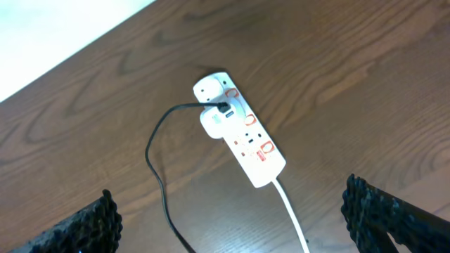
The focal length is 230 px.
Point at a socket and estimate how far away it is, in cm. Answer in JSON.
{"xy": [233, 125], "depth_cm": 35.4}
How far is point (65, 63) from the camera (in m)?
0.474
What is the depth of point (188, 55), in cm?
43.9
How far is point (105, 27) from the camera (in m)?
0.460
